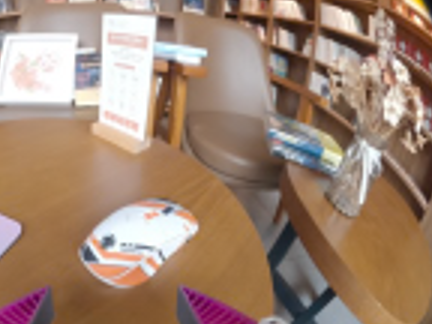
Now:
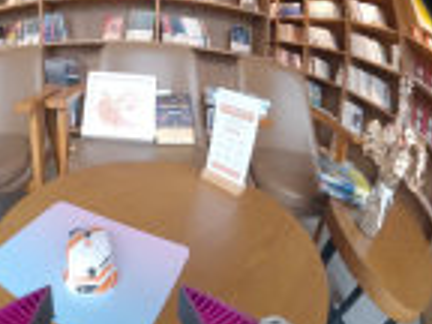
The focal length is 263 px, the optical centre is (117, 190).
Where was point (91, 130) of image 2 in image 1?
[4, 97]
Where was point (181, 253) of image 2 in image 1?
[11, 229]
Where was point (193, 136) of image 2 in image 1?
hidden
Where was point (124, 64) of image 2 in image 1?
[45, 25]
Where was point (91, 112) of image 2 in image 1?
[5, 78]
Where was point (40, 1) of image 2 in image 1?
out of view
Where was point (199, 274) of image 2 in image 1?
[26, 266]
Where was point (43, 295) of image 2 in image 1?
on the gripper
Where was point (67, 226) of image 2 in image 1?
out of view
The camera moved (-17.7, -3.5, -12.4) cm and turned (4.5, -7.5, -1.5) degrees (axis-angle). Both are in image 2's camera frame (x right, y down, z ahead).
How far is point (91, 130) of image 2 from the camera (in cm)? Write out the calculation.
In image 1: (4, 97)
Lens distortion: too large to triangulate
Depth by eye ≈ 102.3 cm
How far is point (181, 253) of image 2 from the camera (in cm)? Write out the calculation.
In image 1: (11, 229)
Lens distortion: too large to triangulate
Depth by eye ≈ 39.2 cm
